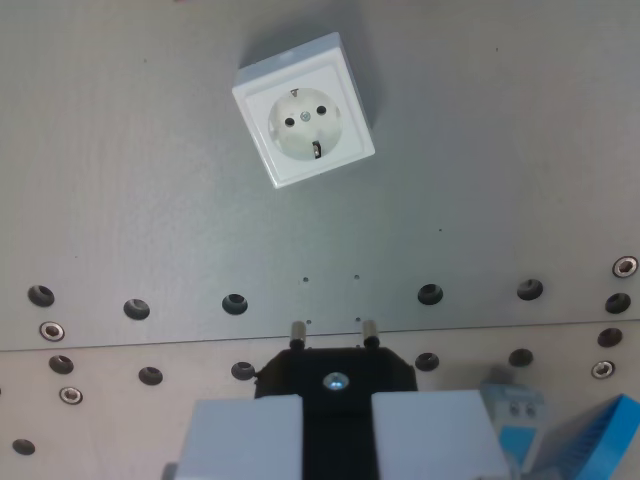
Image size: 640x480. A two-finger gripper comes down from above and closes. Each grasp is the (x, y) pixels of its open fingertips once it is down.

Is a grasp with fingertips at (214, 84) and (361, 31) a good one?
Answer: Yes

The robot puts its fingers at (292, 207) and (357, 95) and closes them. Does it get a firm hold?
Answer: No

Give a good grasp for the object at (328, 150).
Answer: [[238, 131], [374, 82]]

